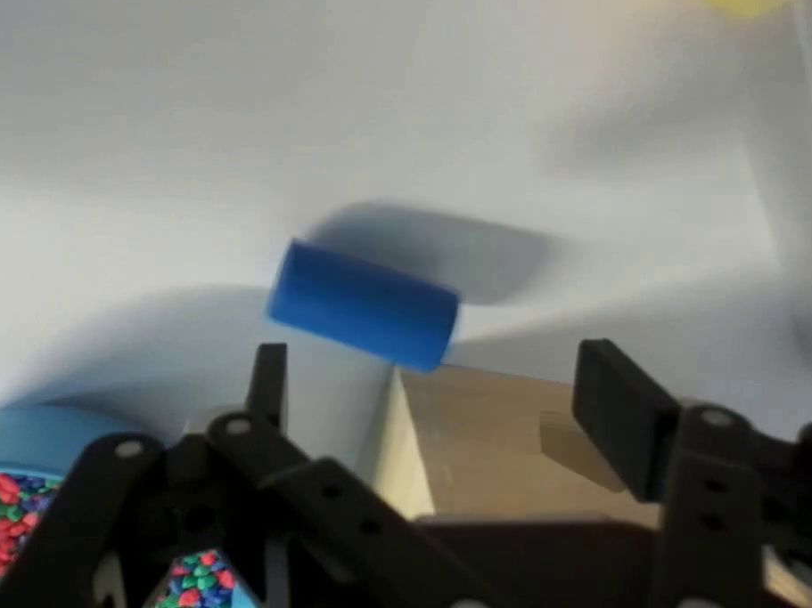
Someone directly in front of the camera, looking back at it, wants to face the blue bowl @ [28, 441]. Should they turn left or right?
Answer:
Right
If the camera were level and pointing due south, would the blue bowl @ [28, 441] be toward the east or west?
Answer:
East
